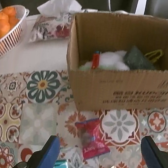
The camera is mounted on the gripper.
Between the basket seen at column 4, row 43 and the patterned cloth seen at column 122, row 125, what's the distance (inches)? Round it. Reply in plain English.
The distance separating the basket seen at column 4, row 43 and the patterned cloth seen at column 122, row 125 is roughly 16 inches.
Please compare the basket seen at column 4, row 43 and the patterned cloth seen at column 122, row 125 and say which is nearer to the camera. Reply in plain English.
Of the patterned cloth seen at column 122, row 125 and the basket seen at column 4, row 43, the one nearer the lens is the patterned cloth.
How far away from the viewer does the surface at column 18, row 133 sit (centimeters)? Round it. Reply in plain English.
The range from the camera to the surface at column 18, row 133 is 29 centimeters.
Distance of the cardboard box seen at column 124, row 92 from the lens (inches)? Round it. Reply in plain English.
The cardboard box seen at column 124, row 92 appears at a camera distance of 9 inches.
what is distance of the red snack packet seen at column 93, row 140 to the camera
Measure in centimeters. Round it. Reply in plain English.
The z-distance from the camera to the red snack packet seen at column 93, row 140 is 25 centimeters.
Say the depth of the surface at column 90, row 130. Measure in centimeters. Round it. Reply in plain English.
The estimated depth of the surface at column 90, row 130 from the camera is 26 centimeters.
